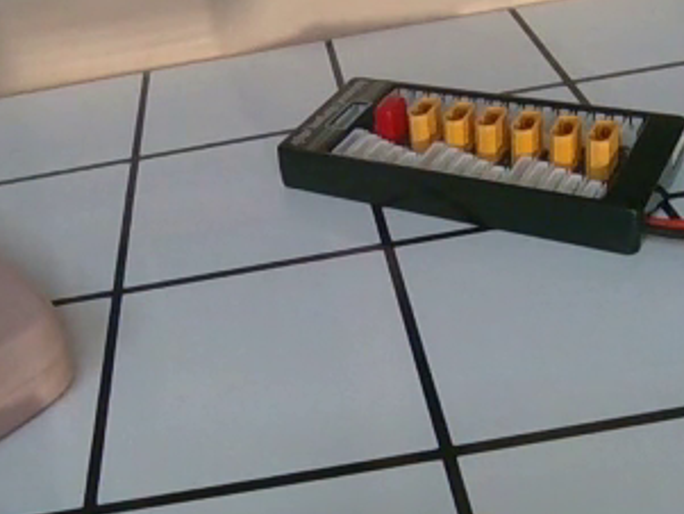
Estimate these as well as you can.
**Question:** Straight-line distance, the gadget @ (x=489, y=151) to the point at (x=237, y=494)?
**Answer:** Roughly 0.164 m.

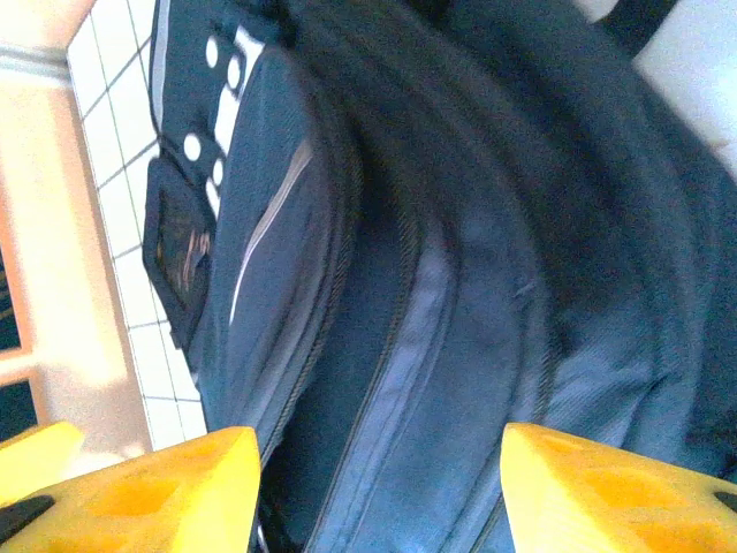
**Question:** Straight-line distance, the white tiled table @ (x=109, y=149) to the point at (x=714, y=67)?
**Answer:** Roughly 0.629 m.

